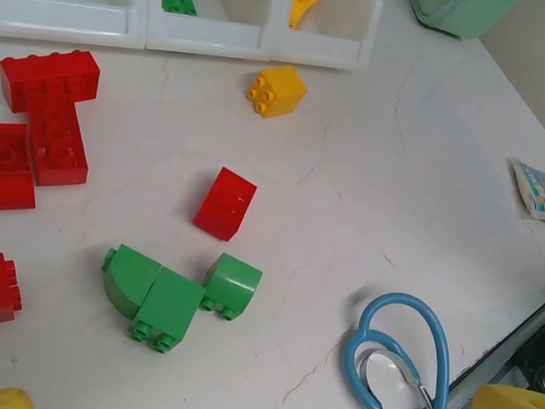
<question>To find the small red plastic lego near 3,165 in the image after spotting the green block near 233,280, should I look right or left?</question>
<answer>left</answer>
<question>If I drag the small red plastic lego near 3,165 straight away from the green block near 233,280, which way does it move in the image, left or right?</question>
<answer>left</answer>
